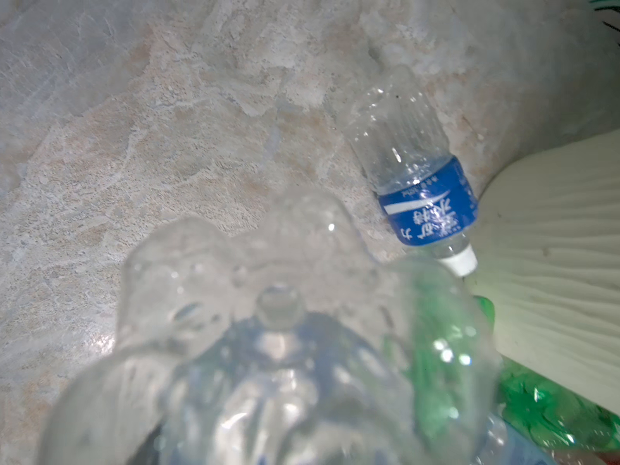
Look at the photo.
distance the point at column 151, row 447 and the point at column 504, row 205
(in cm)
Close to 30.6 cm.
does the point at column 268, row 152 sit further than 15 cm away from the lens
Reply YES or NO.
YES
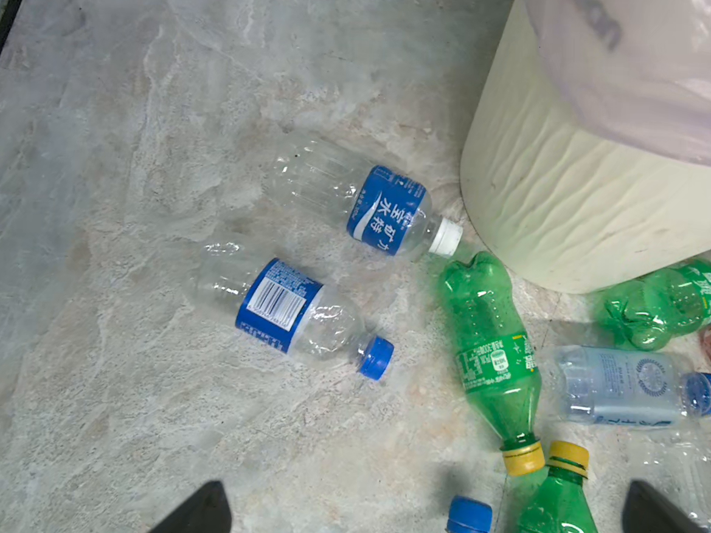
distance the point at column 458, row 467 and the point at column 479, row 126
(in cm)
Close to 26.6 cm.
does the point at column 463, row 163 sit further than 20 cm away from the lens
Reply YES or NO.
YES
